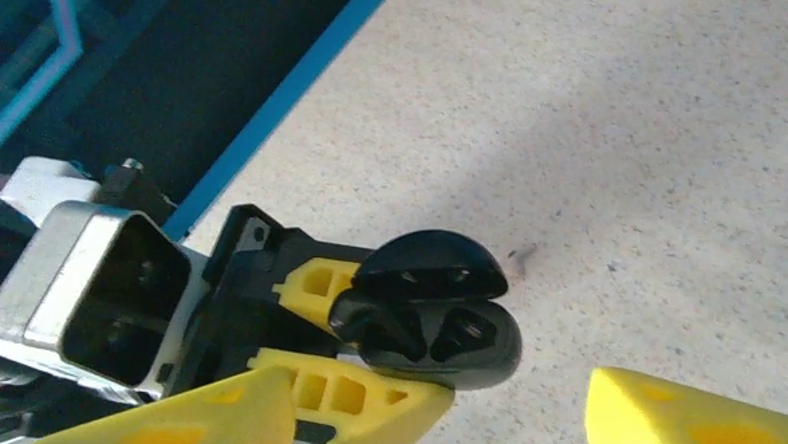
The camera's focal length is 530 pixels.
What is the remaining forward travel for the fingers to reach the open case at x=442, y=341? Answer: roughly 51 millimetres
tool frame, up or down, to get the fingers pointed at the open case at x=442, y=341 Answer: down
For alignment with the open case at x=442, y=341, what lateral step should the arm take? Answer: right by 2 millimetres
